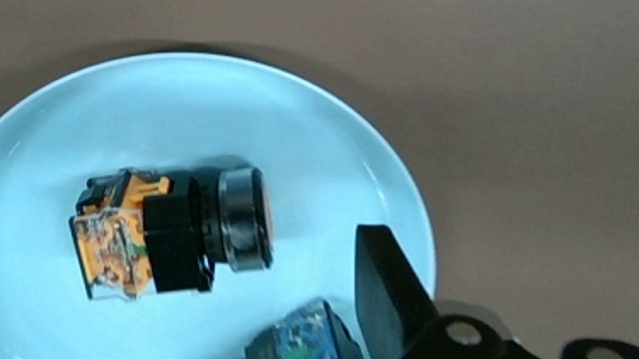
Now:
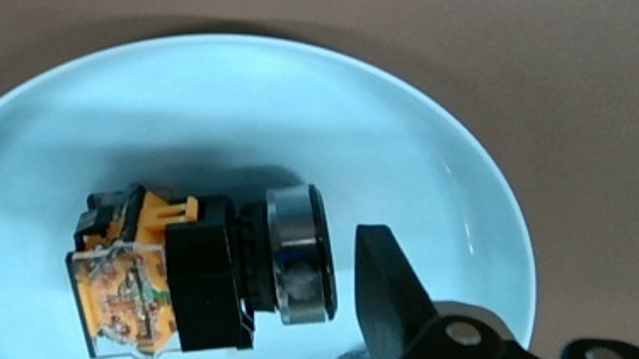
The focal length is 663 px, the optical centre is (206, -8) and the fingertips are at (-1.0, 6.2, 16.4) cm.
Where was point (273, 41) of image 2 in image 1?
[228, 59]
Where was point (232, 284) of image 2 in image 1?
[193, 241]
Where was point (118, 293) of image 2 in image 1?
[108, 247]
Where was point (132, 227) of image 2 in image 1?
[119, 199]
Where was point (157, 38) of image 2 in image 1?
[138, 55]
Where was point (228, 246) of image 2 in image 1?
[189, 212]
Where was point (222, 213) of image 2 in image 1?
[186, 187]
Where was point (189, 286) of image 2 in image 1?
[161, 242]
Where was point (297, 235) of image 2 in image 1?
[240, 204]
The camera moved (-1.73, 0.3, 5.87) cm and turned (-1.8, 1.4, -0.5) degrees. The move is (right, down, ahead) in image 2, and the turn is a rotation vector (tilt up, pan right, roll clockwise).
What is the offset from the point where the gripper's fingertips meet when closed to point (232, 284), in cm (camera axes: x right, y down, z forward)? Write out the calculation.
Match in image 1: (193, 241)
Lens distortion: small
With the camera's turn undone = (193, 241) rotated by (1.8, -1.4, 0.5) degrees = (175, 218)
Disparity in y = 218 - 284 = -66 px
Pixels from centre = 218 - (-8) = 226 px
Depth = (focal length × move down - pixels from centre × move ahead) / disparity = (663 × 0.3 - 226 × 5.87) / (-66) = (198.9 - 1326.62) / (-66) = -1127.72 / (-66) = 17.1 cm
Right of the camera = (x - centre x) × depth / focal length = (232 - 206) × 17.1 / 663 = 0.7 cm
Down from the camera = (y - centre y) × depth / focal length = (284 - (-8)) × 17.1 / 663 = 7.5 cm
From the fingertips = (right, down, depth) - fingertips = (0.7, 7.5, 17.1) - (-1.0, 6.2, 16.4) = (1.7, 1.3, 0.7) cm
Between the fingers? maybe
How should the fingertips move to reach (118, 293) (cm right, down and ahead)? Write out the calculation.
Match in image 1: (108, 247)
Lens distortion: small
With the camera's turn undone = (108, 247) rotated by (1.8, -1.4, 0.5) degrees = (90, 223)
Disparity in y = 223 - 293 = -70 px
Pixels from centre = 223 - (-8) = 231 px
Depth = (focal length × move down - pixels from centre × move ahead) / disparity = (663 × 0.3 - 231 × 5.87) / (-70) = (198.9 - 1355.97) / (-70) = -1157.07 / (-70) = 16.5 cm
Right of the camera = (x - centre x) × depth / focal length = (118 - 206) × 16.5 / 663 = -2.2 cm
Down from the camera = (y - centre y) × depth / focal length = (293 - (-8)) × 16.5 / 663 = 7.5 cm
From the fingertips = (right, down, depth) - fingertips = (-2.2, 7.5, 16.5) - (-1.0, 6.2, 16.4) = (-1.2, 1.3, 0.1) cm
Between the fingers? maybe
